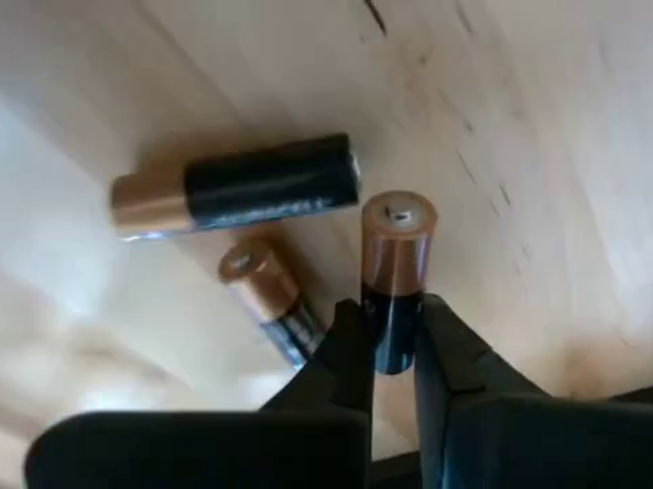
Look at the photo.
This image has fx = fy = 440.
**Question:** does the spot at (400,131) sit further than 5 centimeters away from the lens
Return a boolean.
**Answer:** true

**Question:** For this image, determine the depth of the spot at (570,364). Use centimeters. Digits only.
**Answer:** 14

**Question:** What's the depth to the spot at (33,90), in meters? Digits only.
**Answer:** 0.08

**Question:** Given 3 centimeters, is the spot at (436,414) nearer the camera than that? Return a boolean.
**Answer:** false

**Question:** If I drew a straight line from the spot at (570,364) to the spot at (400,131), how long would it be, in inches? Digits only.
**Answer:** 4

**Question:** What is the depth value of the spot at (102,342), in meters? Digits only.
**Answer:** 0.13

